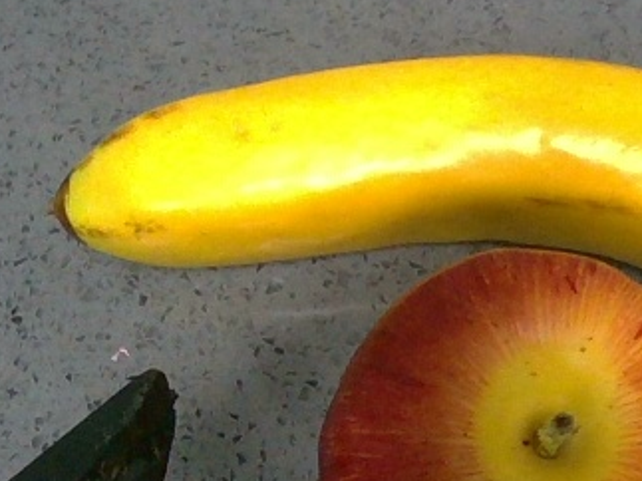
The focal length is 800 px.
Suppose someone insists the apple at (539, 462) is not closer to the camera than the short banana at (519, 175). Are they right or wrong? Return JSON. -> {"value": "wrong"}
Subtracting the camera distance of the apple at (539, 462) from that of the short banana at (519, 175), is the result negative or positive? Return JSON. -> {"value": "positive"}
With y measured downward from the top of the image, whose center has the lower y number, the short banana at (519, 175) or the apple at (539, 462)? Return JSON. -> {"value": "the short banana"}
